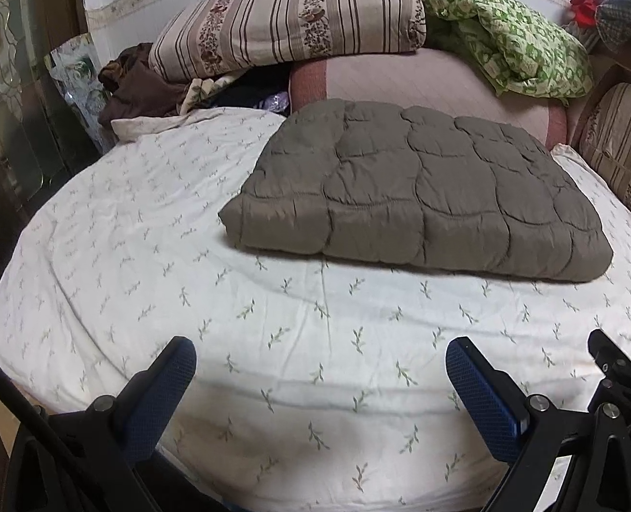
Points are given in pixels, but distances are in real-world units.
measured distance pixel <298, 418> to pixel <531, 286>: 12 in
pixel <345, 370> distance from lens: 10 in
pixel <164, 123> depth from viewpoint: 26 in
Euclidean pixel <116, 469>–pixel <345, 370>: 9 in
